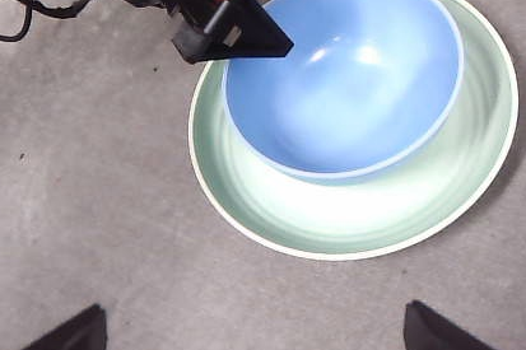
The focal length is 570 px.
<question>how far to the blue bowl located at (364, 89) from the fingertips
A: 16.4 cm B: 28.2 cm</question>
<answer>B</answer>
<question>The green plate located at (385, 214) left of the gripper?
A: Yes B: No</question>
<answer>B</answer>
<question>What's the remaining forward stroke to the green plate?
A: 5.7 cm B: 20.6 cm C: 3.0 cm D: 10.8 cm</question>
<answer>B</answer>
